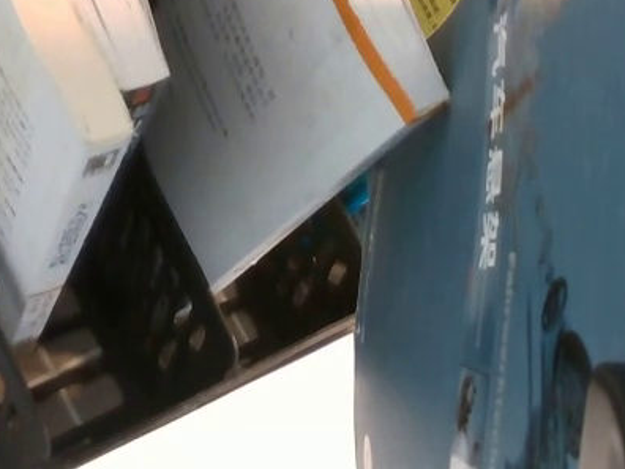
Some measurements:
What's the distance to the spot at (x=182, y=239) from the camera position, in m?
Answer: 0.408 meters.
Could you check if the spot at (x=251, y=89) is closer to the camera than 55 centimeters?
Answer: Yes.
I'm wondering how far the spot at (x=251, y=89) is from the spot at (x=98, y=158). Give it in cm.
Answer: 9.2 centimeters.
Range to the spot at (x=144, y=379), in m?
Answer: 0.458 meters.
